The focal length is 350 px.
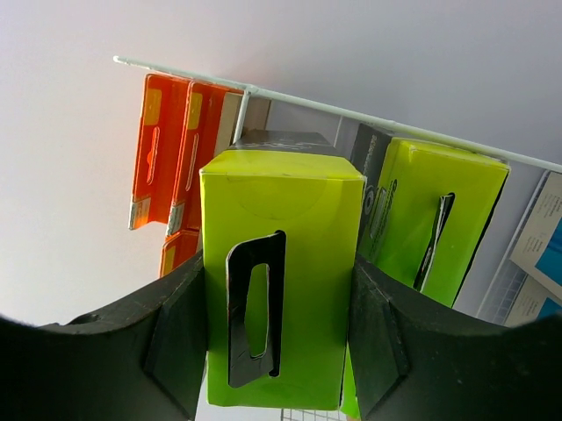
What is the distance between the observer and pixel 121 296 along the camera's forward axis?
47.3 cm

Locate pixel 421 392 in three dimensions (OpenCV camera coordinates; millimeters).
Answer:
(26, 34, 64)

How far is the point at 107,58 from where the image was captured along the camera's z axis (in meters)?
0.38

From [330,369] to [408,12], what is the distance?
1.150ft

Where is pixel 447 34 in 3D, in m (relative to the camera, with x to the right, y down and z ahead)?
(0.170, -0.177, 0.345)

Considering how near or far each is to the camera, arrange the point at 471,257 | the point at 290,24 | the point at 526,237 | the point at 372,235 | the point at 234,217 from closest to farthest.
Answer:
the point at 234,217, the point at 471,257, the point at 372,235, the point at 290,24, the point at 526,237

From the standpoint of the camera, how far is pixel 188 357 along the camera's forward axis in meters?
0.10

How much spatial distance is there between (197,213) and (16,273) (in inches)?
15.33

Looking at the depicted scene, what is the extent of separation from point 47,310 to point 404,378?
21.90 inches

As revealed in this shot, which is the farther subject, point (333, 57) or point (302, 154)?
point (333, 57)

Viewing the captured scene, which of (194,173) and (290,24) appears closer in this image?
(194,173)

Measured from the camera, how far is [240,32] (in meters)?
0.36

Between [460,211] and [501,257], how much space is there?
30.2 cm

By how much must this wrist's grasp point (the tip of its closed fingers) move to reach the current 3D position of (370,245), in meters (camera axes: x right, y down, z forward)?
(0.061, 0.004, 0.071)

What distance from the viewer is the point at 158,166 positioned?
0.729 ft

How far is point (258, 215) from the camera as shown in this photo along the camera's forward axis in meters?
0.11

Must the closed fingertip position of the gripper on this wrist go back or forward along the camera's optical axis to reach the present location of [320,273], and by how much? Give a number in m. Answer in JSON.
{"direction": "back", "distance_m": 0.031}

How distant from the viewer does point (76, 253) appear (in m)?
0.45

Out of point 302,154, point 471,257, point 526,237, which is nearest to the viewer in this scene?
point 302,154

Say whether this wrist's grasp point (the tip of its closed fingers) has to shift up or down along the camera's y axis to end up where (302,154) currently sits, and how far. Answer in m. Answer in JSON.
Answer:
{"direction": "up", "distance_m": 0.042}

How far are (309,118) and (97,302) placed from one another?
38.0 cm

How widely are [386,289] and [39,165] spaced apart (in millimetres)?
461

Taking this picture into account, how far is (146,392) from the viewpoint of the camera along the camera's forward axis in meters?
0.07

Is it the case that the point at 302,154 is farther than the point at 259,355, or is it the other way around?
the point at 302,154

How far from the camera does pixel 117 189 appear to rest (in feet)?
1.39

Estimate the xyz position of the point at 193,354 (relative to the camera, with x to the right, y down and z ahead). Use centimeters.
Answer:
(-2.7, 4.7, 11.0)

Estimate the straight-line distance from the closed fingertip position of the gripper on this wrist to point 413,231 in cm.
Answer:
8.6
